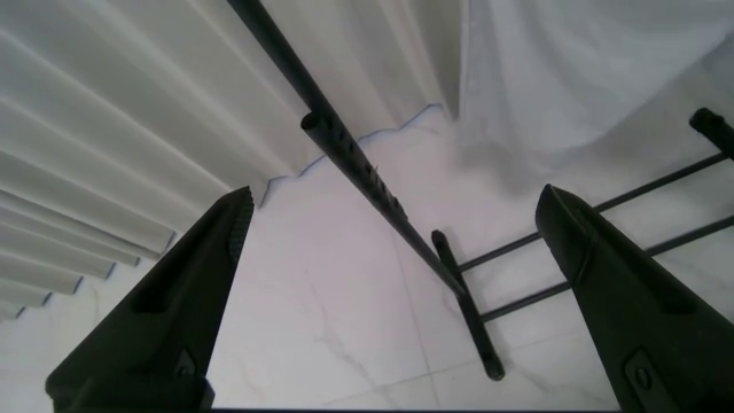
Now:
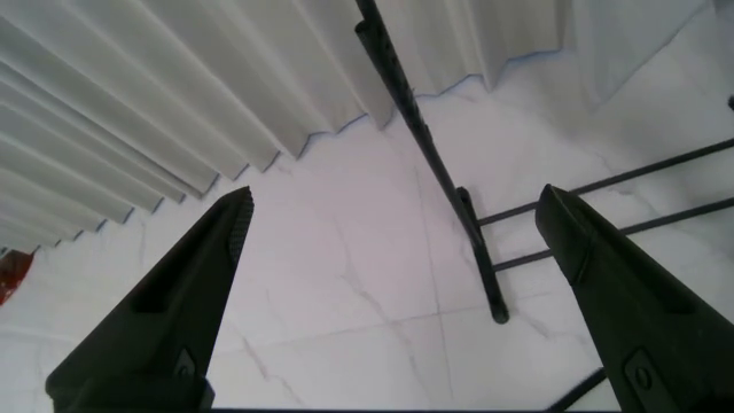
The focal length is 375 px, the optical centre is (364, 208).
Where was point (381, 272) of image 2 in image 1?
[362, 331]
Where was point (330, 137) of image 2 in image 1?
[292, 181]
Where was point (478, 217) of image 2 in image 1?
[458, 262]
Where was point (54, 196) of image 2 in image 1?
out of view
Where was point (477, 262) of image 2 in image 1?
[463, 312]
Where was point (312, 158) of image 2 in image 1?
[275, 207]
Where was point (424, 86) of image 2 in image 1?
[384, 121]
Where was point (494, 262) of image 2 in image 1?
[481, 311]
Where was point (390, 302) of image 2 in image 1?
[376, 365]
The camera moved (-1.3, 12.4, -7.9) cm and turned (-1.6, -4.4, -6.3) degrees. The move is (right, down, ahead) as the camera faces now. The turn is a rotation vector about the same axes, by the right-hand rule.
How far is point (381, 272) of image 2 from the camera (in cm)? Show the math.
Match in image 1: (362, 331)
Lens distortion: small
Corrected for the turn = (362, 331) rotated by (1.6, 4.4, 6.3) degrees = (378, 320)
Disparity in y = 320 − 272 = 48 px
Pixels from centre = 320 − 208 = 112 px
Depth = (focal length × move down − pixels from centre × move ahead) / disparity = (375 × 12.4 − 112 × (-7.9)) / 48 = (4650 − (-884.8)) / 48 = 5534.8 / 48 = 115.3 cm
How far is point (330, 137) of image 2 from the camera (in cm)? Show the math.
Match in image 1: (292, 181)
Lens distortion: small
Corrected for the turn = (292, 181) rotated by (1.6, 4.4, 6.3) degrees = (325, 165)
Disparity in y = 165 − 137 = 28 px
Pixels from centre = 165 − 208 = -43 px
Depth = (focal length × move down − pixels from centre × move ahead) / disparity = (375 × 12.4 − (-43) × (-7.9)) / 28 = (4650 − 339.7) / 28 = 4310.3 / 28 = 153.9 cm
